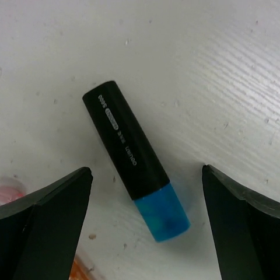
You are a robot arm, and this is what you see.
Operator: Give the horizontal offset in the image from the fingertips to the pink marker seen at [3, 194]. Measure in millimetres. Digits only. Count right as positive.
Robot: -98
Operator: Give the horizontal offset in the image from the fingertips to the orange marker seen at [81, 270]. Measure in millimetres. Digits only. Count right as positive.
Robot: -48
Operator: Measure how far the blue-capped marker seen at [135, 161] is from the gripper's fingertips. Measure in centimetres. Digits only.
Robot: 1.4
